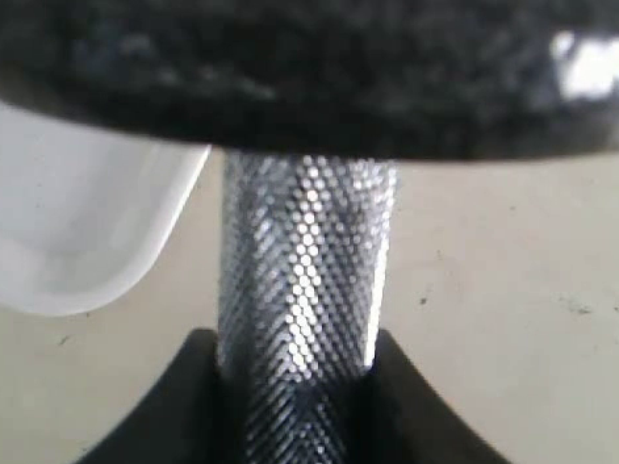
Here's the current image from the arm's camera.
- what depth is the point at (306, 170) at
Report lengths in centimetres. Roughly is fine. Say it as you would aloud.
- Eight centimetres.
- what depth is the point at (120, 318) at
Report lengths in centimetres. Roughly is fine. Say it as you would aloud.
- Nineteen centimetres.
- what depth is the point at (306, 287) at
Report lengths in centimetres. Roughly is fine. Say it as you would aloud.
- Nine centimetres.
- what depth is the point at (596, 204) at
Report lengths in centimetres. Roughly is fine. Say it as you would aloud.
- Twenty-one centimetres.
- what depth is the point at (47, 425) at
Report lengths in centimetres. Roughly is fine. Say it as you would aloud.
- Nineteen centimetres.
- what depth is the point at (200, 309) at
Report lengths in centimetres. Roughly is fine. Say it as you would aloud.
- Twenty centimetres.
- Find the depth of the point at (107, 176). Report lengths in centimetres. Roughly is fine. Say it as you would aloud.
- Nineteen centimetres.
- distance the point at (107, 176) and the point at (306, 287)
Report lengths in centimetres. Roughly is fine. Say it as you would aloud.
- Twelve centimetres.
